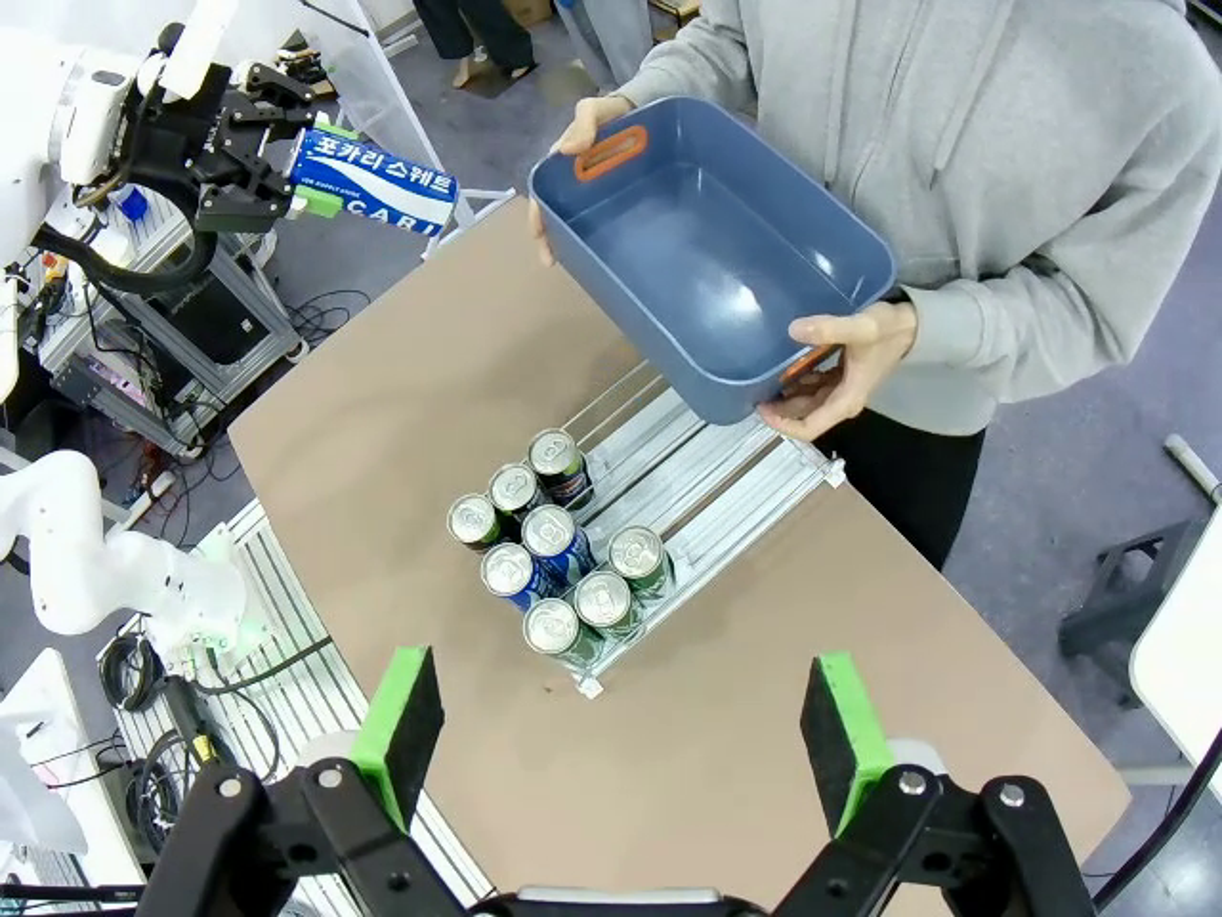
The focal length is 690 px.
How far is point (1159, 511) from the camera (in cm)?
148.3
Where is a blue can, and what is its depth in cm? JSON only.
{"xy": [340, 172], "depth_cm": 43.0}
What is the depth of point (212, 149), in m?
0.373
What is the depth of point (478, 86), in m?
2.527
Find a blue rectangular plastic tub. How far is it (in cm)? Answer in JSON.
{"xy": [701, 239], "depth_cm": 63.2}
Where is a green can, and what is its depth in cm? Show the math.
Position in the image: (554, 631)
Opposite edges: (543, 654), (578, 619)
Apparent span = sqrt((578 - 543)^2 + (654 - 619)^2) = 49 px
Actual span: about 4.6 cm
Distance from the camera = focal length * actual span / apparent span = 690 * 4.6 / 49 = 64.8 cm
